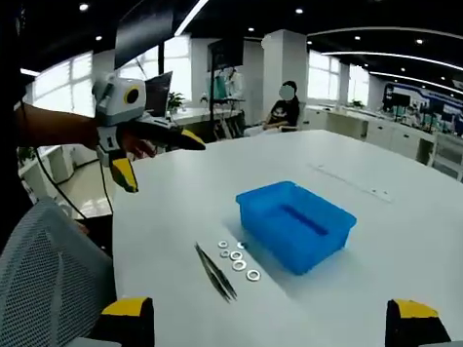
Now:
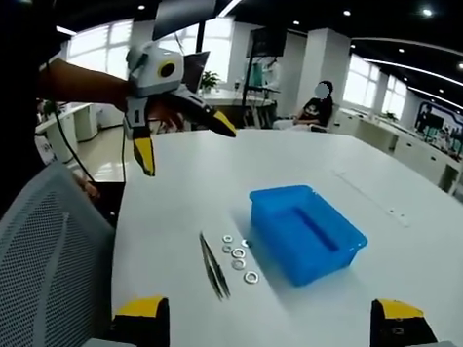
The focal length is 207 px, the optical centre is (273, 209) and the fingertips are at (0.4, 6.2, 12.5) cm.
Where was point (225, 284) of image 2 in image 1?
[230, 287]
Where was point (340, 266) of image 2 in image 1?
[336, 249]
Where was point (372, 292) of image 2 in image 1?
[372, 267]
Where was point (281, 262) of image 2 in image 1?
[278, 256]
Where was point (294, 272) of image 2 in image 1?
[293, 262]
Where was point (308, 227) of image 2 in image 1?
[297, 219]
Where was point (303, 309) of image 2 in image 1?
[308, 295]
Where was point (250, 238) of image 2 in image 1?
[244, 240]
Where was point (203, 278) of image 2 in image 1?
[207, 285]
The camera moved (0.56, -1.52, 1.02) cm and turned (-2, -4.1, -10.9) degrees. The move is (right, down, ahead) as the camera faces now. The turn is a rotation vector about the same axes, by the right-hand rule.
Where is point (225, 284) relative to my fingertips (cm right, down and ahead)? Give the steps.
Same point in image 1: (230, 287)
Lens distortion: too large to triangulate
Depth by eye: about 24.4 cm
Right of the camera: about -6.0 cm
Down from the camera: about 9.6 cm
From the fingertips = (right, down, depth) - fingertips = (-6.0, 9.6, 24.4) - (0.4, 6.2, 12.5) = (-6.4, 3.4, 11.9) cm
Is that point where the fingertips would close? no
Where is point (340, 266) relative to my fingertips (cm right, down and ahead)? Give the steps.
Same point in image 1: (336, 249)
Lens distortion: too large to triangulate
Depth by eye: about 28.7 cm
Right of the camera: about 10.0 cm
Down from the camera: about 8.5 cm
From the fingertips = (right, down, depth) - fingertips = (10.0, 8.5, 28.7) - (0.4, 6.2, 12.5) = (9.6, 2.3, 16.2) cm
Is that point where the fingertips would close? no
